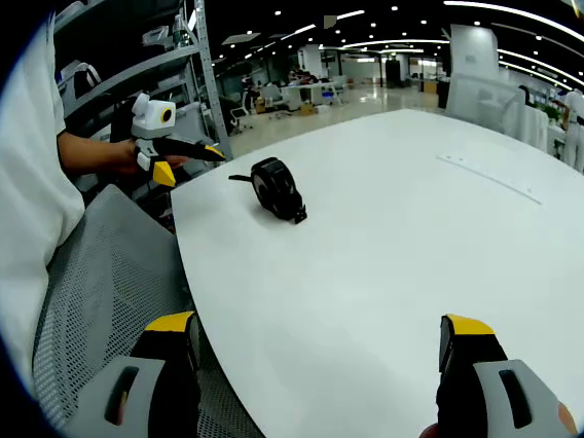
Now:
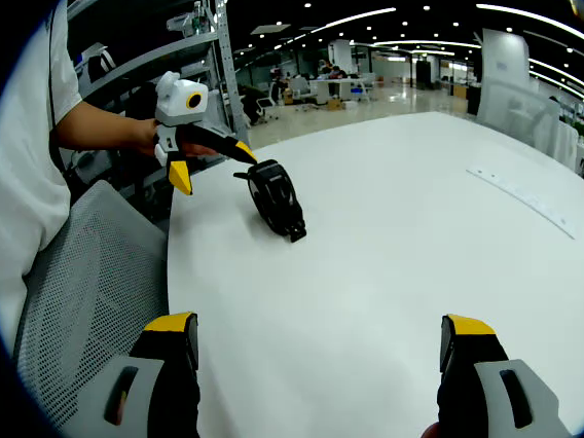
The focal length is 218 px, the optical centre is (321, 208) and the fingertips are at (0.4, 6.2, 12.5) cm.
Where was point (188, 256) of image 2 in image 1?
[199, 252]
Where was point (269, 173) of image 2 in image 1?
[273, 167]
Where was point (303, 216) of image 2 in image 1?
[303, 202]
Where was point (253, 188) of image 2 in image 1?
[258, 182]
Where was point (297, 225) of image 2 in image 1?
[299, 210]
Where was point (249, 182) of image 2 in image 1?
[253, 178]
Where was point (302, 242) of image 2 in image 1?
[304, 224]
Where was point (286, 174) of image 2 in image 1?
[286, 167]
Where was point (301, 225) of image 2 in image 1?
[302, 209]
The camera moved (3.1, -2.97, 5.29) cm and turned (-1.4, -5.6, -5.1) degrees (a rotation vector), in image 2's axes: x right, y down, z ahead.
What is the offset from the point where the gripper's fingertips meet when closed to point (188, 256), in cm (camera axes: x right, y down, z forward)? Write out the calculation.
Same point in image 1: (199, 252)
Lens distortion: too large to triangulate
Depth by eye ≈ 27.7 cm
Right of the camera ≈ -19.8 cm
Down from the camera ≈ 7.2 cm
From the fingertips = (right, down, depth) - fingertips = (-19.8, 7.2, 27.7) - (0.4, 6.2, 12.5) = (-20.2, 1.0, 15.2) cm
Between the fingers? no
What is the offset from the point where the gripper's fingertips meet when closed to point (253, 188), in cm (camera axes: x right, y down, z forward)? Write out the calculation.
Same point in image 1: (258, 182)
Lens distortion: small
Corrected for the turn = (258, 182) rotated by (1.4, 5.6, 5.1) degrees = (283, 173)
Shift in x = 283 - 253 = 30 px
Pixels from centre = 283 - 321 = -38 px
Depth = (focal length × move right - pixels from centre × move ahead) / shift = (218 × 3.1 - (-38) × 5.29) / 30 = (675.8 - (-201.02)) / 30 = 876.82 / 30 = 29.2 cm
Right of the camera ≈ -9.4 cm
Down from the camera ≈ -2.7 cm
From the fingertips = (right, down, depth) - fingertips = (-9.4, -2.7, 29.2) - (0.4, 6.2, 12.5) = (-9.8, -8.9, 16.7) cm
Between the fingers? no
